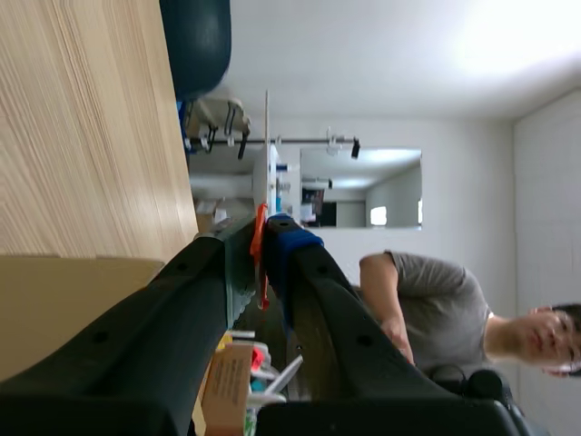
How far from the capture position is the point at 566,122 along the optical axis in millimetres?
2028

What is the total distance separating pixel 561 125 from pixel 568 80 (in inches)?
11.69

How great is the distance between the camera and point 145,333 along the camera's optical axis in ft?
0.21

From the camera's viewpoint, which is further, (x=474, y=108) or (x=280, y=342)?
(x=474, y=108)

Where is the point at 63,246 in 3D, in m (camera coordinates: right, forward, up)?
(-0.175, 0.264, -0.023)

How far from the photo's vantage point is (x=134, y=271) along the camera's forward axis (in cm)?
18.5

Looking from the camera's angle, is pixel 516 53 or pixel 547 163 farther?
pixel 547 163

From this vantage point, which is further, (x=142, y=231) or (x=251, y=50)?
(x=251, y=50)

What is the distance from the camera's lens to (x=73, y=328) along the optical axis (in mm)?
153

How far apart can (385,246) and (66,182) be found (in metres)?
2.44

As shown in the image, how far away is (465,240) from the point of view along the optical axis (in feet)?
8.24

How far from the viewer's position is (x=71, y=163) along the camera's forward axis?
0.27 meters

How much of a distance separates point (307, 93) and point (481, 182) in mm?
1406

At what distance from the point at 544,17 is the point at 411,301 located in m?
1.28

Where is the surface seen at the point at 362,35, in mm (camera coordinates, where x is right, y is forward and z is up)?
(290, 1523, 779)

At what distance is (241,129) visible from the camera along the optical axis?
7.551 feet

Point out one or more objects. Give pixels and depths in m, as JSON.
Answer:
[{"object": "person", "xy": [436, 301], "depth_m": 0.958}]

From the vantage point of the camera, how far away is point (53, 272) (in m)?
0.18
